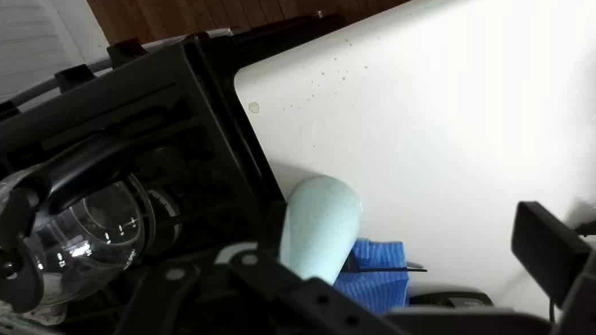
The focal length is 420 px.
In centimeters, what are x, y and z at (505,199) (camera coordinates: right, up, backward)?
(22.1, -3.4, -43.1)

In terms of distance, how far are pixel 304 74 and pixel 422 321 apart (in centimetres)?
36.8

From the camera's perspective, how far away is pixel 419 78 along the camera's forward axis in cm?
40.7

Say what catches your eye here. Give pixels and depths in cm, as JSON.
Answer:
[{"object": "pale brown stain", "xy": [254, 107], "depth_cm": 46.5}, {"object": "cup", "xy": [324, 218], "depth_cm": 41.4}, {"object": "blue cloth", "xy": [374, 288], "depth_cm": 51.2}, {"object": "stove", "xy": [99, 100], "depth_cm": 48.4}, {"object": "counter", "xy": [440, 144], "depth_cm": 42.7}]

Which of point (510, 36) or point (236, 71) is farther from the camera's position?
point (236, 71)

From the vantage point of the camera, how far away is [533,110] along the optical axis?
1.276 ft

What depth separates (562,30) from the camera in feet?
1.17

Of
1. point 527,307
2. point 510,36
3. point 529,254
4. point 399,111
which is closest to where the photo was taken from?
point 529,254

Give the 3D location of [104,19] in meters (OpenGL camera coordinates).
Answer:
(-0.679, 0.522, -1.521)

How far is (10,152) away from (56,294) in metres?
0.21

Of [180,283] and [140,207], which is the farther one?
[140,207]

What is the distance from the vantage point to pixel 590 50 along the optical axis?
14.02 inches

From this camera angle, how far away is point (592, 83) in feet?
1.20

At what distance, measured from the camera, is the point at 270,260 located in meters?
0.12

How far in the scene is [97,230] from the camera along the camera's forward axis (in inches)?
17.74

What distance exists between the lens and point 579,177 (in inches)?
15.77

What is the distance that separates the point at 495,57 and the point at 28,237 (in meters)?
0.46

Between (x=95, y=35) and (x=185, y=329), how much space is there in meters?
1.67
